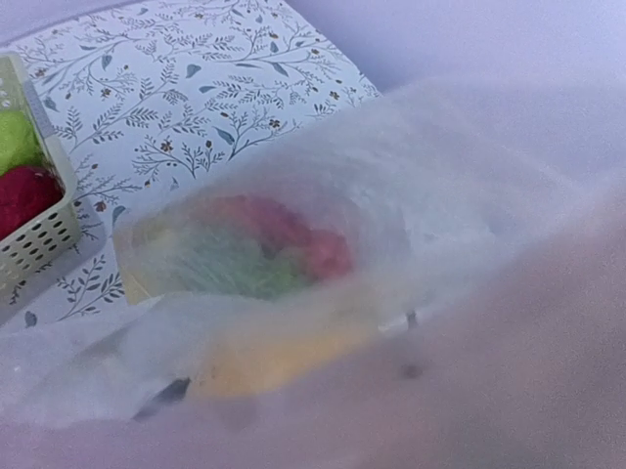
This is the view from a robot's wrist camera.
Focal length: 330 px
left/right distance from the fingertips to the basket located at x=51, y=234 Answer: Left 7.9 inches.
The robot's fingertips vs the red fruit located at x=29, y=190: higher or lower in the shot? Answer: Lower.
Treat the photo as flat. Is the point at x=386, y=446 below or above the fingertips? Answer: Below.
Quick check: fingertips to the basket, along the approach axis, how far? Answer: 4.7 inches.
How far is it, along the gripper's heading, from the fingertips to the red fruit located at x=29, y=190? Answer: 4.6 inches.
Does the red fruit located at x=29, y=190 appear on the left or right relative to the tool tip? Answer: Left.
